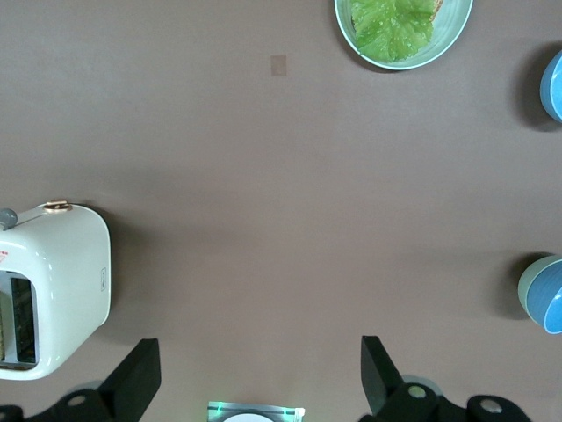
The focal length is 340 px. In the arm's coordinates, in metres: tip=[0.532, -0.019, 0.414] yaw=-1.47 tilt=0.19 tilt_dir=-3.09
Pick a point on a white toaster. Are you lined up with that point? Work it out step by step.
White toaster: at (55, 254)
Going straight down, the gripper lands at: (279, 183)
Offset right in the image ≈ -0.297 m
Offset up in the image ≈ -0.061 m
Image right, in the arm's axes = (cos(yaw), sin(yaw)) = (cos(-1.47), sin(-1.47)) = (0.101, -0.995)
Image up, in the arm's axes = (-sin(yaw), cos(yaw)) = (0.995, 0.101)
Move = offset right · image right + offset up · image up = -0.297 · (0.101, -0.995) + (-0.061) · (0.995, 0.101) = (-0.091, 0.289) m
Goal = tip + move = (0.532, -0.019) + (-0.091, 0.289) = (0.441, 0.270) m
Distance to move = √((-0.091)² + 0.289²) = 0.303 m
Lined up (within 0.02 m)? 0.303 ≥ 0.02, so no
